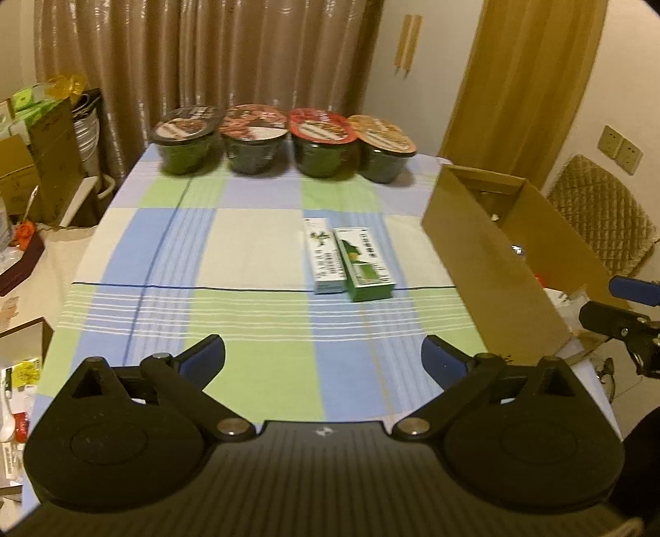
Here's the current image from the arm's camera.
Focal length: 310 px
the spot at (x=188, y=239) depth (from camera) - 430 mm.
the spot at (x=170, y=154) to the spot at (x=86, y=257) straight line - 241 mm.
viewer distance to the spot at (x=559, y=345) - 242 mm.
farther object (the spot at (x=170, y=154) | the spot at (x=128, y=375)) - The spot at (x=170, y=154).
